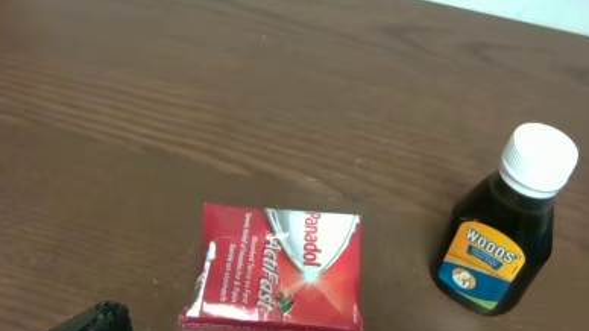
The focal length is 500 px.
Q: What's the white cap's width (meters)? Round it. Answer in a sentence.
A: The white cap is roughly 0.03 m across.
Q: Does the small dark brown bottle stretch wider than 0.035 m? (Y/N)
A: Y
Q: I need to know which of the small dark brown bottle and the white cap is farther from the camera. Answer in a sentence.
A: Looking at the small dark brown bottle and the white cap, the one further back is the small dark brown bottle.
